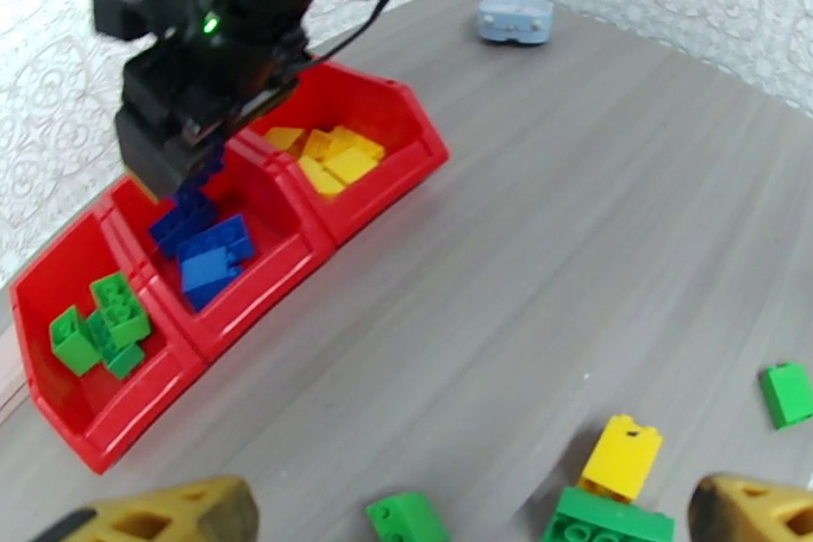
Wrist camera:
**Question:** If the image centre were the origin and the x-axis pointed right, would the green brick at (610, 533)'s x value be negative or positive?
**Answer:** positive

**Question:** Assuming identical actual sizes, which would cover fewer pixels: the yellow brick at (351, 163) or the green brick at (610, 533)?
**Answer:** the yellow brick

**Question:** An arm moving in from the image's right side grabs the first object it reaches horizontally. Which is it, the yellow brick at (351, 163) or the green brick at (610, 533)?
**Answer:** the green brick

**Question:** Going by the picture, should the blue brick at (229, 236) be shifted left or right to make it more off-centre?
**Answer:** left

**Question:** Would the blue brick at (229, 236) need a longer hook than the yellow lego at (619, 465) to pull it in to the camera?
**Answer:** yes

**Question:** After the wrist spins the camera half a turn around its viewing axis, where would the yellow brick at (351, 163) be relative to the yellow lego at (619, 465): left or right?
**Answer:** right

